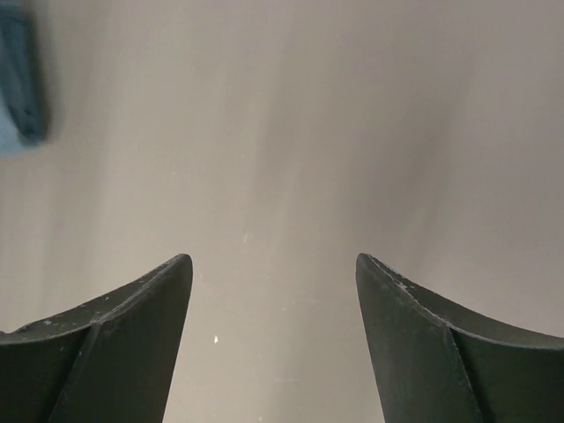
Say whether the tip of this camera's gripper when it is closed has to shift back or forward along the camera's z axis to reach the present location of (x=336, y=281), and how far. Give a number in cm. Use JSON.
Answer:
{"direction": "forward", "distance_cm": 11.1}

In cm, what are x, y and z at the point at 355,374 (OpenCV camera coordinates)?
(5.6, 12.1, 25.9)

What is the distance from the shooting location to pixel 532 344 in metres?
0.061

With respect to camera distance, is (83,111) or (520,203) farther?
(83,111)

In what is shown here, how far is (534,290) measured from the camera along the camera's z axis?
0.207 m

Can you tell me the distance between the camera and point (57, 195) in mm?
393

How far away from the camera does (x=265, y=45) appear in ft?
0.886

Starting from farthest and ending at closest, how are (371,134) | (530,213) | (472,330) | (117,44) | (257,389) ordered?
(117,44)
(257,389)
(371,134)
(530,213)
(472,330)

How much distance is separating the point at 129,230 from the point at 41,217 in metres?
0.147

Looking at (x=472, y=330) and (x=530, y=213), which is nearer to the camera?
(x=472, y=330)

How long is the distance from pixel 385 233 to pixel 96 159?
302 mm

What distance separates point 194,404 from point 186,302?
244 millimetres

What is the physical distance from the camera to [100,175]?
36.0cm

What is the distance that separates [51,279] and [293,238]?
32.3 centimetres

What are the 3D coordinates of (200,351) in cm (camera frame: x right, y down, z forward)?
(-7.6, 12.8, 32.2)

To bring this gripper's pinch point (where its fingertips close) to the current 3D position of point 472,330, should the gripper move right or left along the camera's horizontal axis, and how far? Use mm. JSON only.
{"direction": "right", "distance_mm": 45}

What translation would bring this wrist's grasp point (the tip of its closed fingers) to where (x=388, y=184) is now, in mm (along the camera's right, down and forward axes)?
(77, -41, 90)

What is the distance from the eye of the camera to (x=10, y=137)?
0.381 m

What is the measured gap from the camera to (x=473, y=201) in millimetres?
218

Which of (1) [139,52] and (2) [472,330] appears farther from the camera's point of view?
(1) [139,52]

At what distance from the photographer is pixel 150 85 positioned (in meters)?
0.323

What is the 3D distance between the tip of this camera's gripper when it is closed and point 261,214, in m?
0.136

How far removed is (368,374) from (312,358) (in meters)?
0.045

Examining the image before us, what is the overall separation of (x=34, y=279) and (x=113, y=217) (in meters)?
0.169

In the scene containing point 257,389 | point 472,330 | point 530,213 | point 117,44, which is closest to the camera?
point 472,330

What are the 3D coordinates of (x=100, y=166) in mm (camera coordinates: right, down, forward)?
(-191, -51, 359)

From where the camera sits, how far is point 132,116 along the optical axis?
1.098ft
